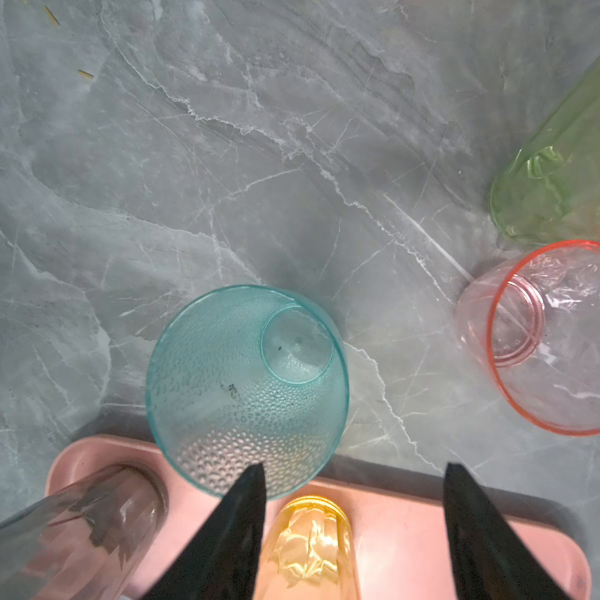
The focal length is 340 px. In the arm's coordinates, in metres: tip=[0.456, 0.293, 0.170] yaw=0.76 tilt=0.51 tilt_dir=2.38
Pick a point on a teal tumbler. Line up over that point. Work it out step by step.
Teal tumbler: pixel (265, 340)
Where the gripper would land: (353, 373)
Error right in the picture ≈ -0.064 m
Error up in the picture ≈ 0.022 m
Picture right, in the arm's axes = (cos(yaw), sin(yaw)) = (cos(0.76), sin(0.76)) = (0.725, 0.689)
Picture up, in the arm's axes = (-sin(yaw), cos(yaw)) = (-0.689, 0.725)
Move = error right × picture right + error up × picture up = -0.064 × (0.725, 0.689) + 0.022 × (-0.689, 0.725) = (-0.062, -0.028) m
Goal = tip + move = (0.456, 0.293) + (-0.062, -0.028) = (0.394, 0.265) m
Length of the move = √((-0.062)² + (-0.028)²) = 0.068 m
Lined up before moving (within 0.02 m)? 0.068 ≥ 0.02, so no
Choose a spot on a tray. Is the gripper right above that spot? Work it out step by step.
Tray: pixel (398, 523)
Where the gripper would land: (353, 373)
Error right in the picture ≈ 0.031 m
Error up in the picture ≈ -0.101 m
Picture right, in the arm's axes = (cos(yaw), sin(yaw)) = (cos(0.76), sin(0.76)) = (0.725, 0.689)
Picture up, in the arm's axes = (-sin(yaw), cos(yaw)) = (-0.689, 0.725)
Move = error right × picture right + error up × picture up = 0.031 × (0.725, 0.689) + (-0.101) × (-0.689, 0.725) = (0.092, -0.052) m
Goal = tip + move = (0.456, 0.293) + (0.092, -0.052) = (0.548, 0.241) m
Length of the move = √(0.092² + (-0.052)²) = 0.106 m
Lined up (within 0.02 m)? 0.106 ≥ 0.02, so no
